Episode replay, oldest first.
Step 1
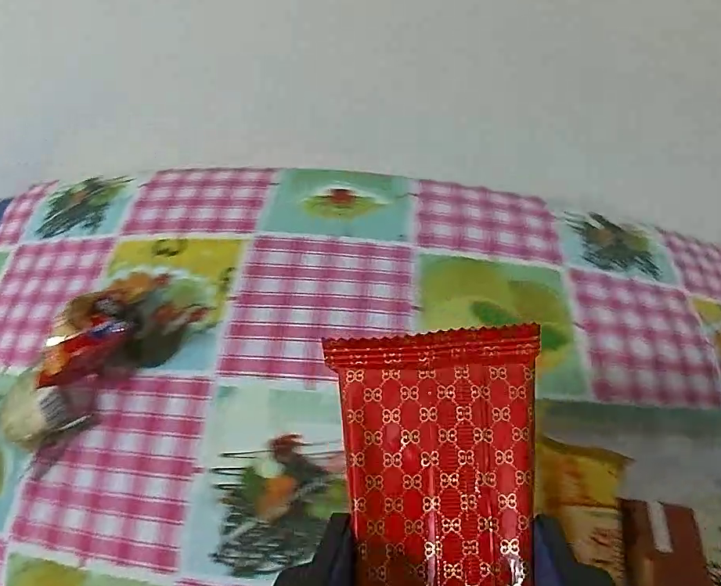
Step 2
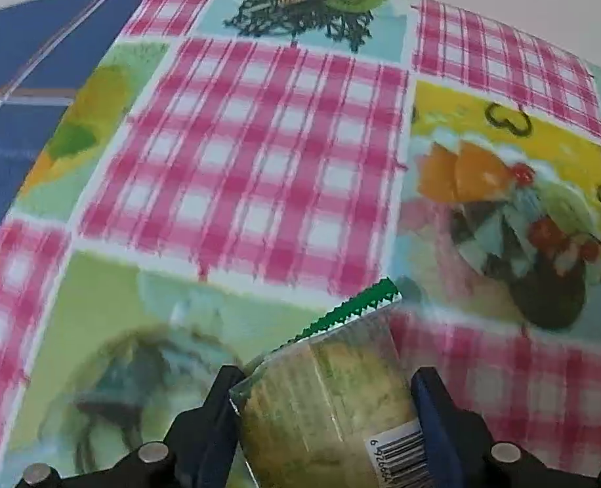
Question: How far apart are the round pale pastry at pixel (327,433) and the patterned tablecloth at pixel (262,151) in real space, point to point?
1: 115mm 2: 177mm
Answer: 1

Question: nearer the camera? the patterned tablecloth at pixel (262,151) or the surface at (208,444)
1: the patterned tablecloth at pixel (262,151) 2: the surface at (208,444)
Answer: 2

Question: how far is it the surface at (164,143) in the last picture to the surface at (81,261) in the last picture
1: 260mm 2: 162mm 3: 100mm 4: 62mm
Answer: 4

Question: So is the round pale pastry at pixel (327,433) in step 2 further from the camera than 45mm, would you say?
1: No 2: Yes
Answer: 2

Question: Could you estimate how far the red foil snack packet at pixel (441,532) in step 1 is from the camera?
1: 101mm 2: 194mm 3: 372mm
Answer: 1

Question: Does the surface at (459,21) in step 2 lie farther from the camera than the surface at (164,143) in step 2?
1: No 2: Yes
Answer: 2

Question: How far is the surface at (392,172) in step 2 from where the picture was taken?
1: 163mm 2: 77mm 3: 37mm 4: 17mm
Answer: 1

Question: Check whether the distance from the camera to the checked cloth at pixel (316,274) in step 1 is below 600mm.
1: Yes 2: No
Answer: 1

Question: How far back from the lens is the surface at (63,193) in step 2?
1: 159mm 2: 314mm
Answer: 1

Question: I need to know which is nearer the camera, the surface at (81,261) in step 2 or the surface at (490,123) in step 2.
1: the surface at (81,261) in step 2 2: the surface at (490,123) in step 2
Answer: 1

